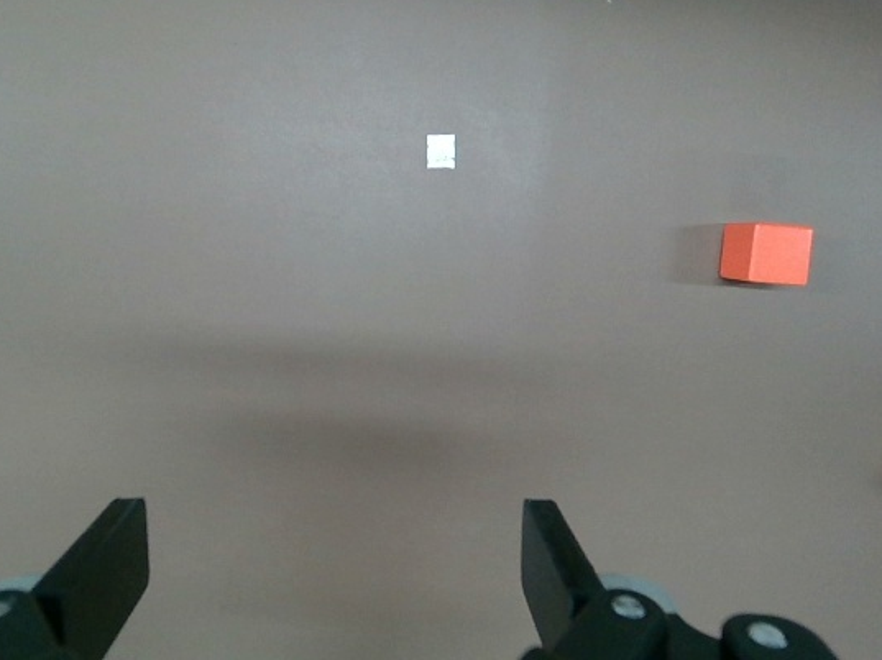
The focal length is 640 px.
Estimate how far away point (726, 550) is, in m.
0.593
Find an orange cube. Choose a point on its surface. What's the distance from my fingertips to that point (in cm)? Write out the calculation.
Where the fingertips would meet: pixel (336, 513), depth ≈ 16.4 cm
Orange cube: pixel (767, 253), depth ≈ 52.2 cm
Ahead = object depth − fingertip depth = 52.2 − 16.4 = 35.8 cm
Right of the fingertips ≈ 33.4 cm
Down from the fingertips ≈ -7.8 cm
Distance = √(ahead² + right² + down²) = √(35.8² + 33.4² + (-7.8)²) = 49.6 cm
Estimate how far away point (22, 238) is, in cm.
57.0
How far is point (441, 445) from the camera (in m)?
0.585
